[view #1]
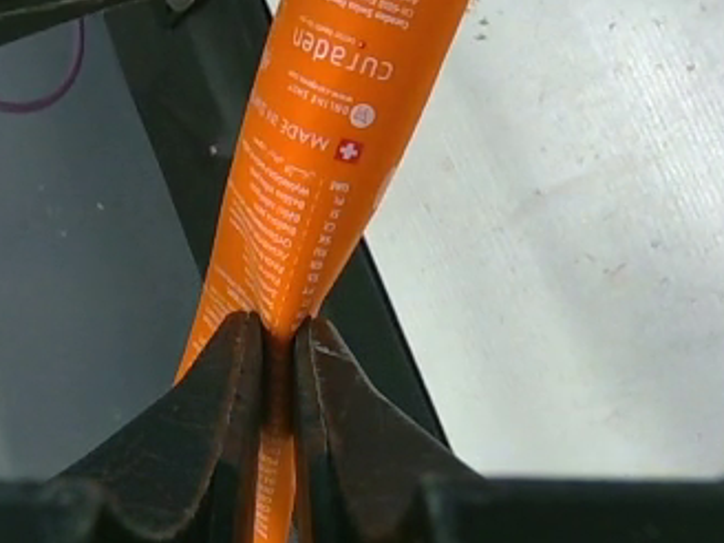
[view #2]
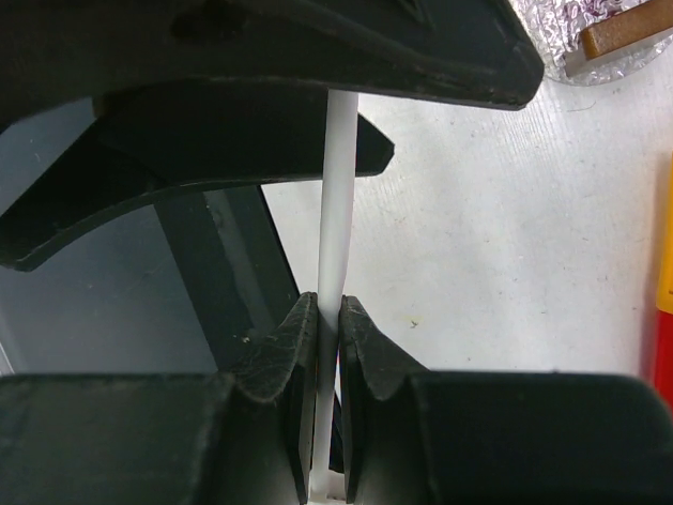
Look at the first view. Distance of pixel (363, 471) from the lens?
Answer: About 0.082 m.
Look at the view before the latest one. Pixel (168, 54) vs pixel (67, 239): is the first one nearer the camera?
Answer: yes
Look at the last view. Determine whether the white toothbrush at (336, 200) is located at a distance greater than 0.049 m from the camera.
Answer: yes
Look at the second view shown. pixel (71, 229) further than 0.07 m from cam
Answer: yes
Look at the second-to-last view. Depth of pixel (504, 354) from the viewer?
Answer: 0.452 m or so.
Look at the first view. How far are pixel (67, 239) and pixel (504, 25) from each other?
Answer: That's roughly 0.404 m.
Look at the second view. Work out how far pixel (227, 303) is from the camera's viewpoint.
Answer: 0.475 m from the camera.
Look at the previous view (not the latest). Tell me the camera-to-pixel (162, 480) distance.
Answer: The camera is 0.078 m from pixel (162, 480).
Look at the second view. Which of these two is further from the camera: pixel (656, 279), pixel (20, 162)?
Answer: Pixel (20, 162) is the more distant one.
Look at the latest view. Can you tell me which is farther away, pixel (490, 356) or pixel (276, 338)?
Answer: Pixel (490, 356) is further away.
